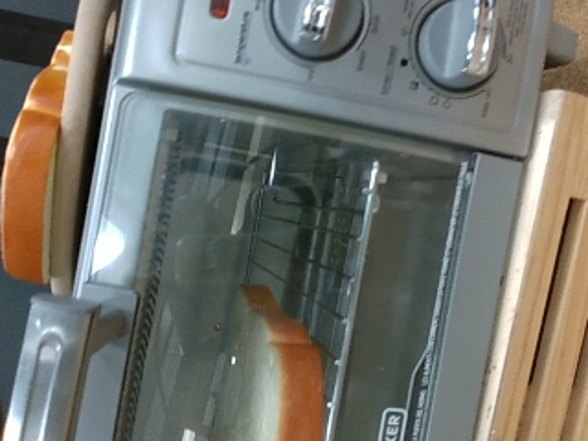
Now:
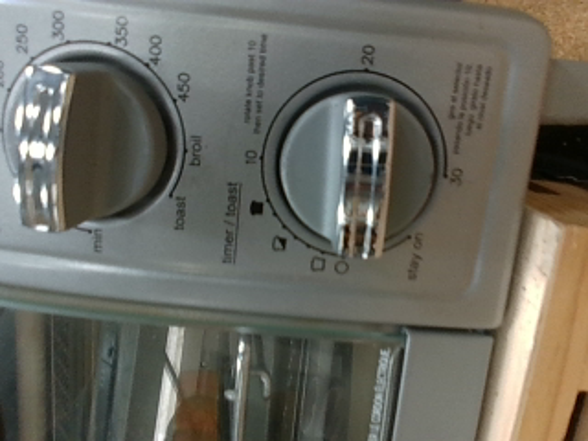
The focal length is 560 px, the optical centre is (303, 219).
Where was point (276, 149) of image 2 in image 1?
[417, 29]
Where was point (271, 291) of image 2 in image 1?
[406, 115]
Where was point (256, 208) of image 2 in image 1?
[403, 62]
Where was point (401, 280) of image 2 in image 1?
[478, 116]
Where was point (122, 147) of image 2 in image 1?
[344, 11]
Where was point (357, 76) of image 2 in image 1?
out of view
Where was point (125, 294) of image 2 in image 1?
[321, 109]
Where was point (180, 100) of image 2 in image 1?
out of view
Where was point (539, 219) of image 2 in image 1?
[548, 92]
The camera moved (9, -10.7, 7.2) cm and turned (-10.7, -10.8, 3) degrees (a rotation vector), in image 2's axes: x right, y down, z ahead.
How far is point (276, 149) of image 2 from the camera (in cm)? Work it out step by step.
In image 1: (417, 29)
Lens distortion: small
Corrected for the turn = (417, 29) rotated by (10.7, 10.8, -3) degrees = (534, -124)
Parallax in y = -124 - 149 = -273 px
Pixels from centre = -124 - 219 = -343 px
Depth = (focal length * move down - pixels from centre * move ahead) / parallax = (560 * (-10.7) - (-343) * 7.2) / (-273) = (-5992 - (-2469.6)) / (-273) = -3522.4 / (-273) = 12.9 cm
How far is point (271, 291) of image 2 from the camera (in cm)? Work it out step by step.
In image 1: (406, 115)
Lens distortion: small
Corrected for the turn = (406, 115) rotated by (10.7, 10.8, -3) degrees = (521, -17)
Parallax in y = -17 - 291 = -308 px
Pixels from centre = -17 - 219 = -236 px
Depth = (focal length * move down - pixels from centre * move ahead) / parallax = (560 * (-10.7) - (-236) * 7.2) / (-308) = (-5992 - (-1699.2)) / (-308) = -4292.8 / (-308) = 13.9 cm
